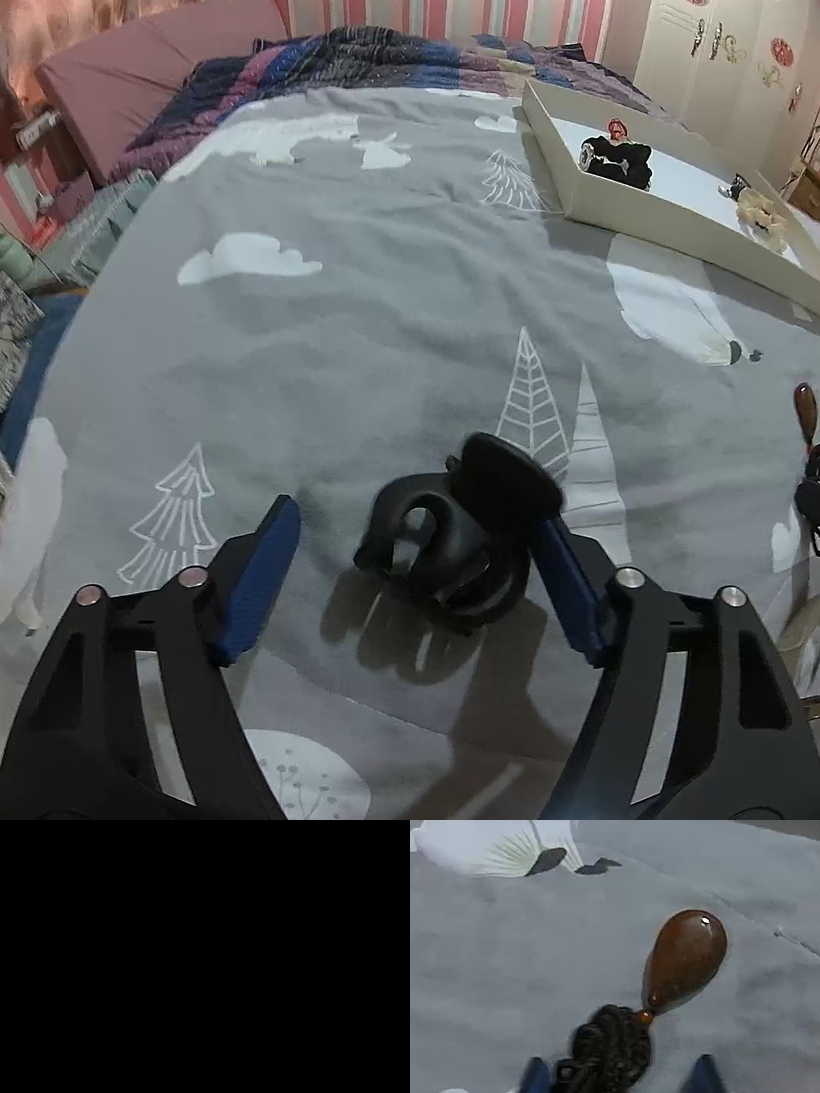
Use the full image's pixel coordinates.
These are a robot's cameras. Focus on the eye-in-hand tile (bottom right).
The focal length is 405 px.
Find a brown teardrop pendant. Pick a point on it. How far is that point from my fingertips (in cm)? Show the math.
Where the fingertips would meet: at (622, 1071), depth ≈ 12.9 cm
Brown teardrop pendant: at (686, 956), depth ≈ 13.7 cm
Ahead = object depth − fingertip depth = 13.7 − 12.9 = 0.8 cm
Right of the fingertips ≈ 2.2 cm
Down from the fingertips ≈ -3.8 cm
Total distance = √(ahead² + right² + down²) = √(0.8² + 2.2² + (-3.8)²) = 4.5 cm
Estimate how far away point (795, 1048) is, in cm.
12.9
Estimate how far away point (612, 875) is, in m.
0.165
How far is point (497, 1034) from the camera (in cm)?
13.5
